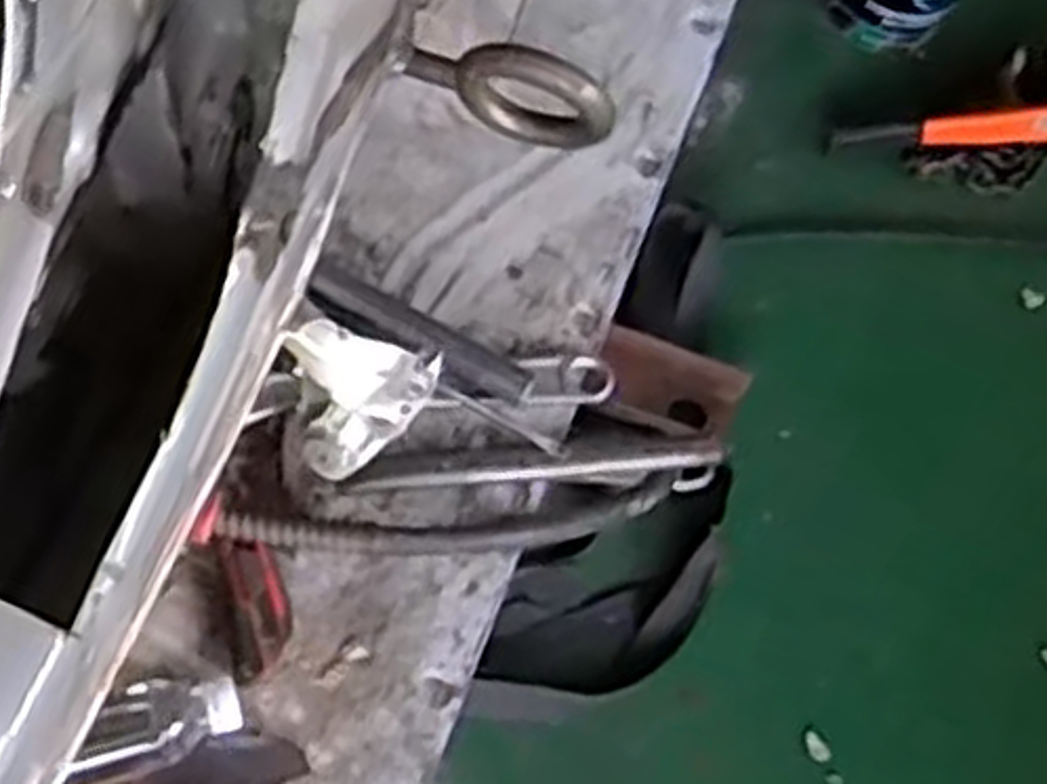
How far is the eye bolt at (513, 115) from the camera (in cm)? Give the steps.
Endpoints: (409, 52), (612, 128)
True span: about 9.2 cm
Span in the image = sqrt((612 - 409)^2 + (128 - 52)^2) = 217 px
Focal length: about 1450 px
Distance from the camera = focal length * true span / span in the image = 1450 * 9.2 / 217 = 61.5 cm
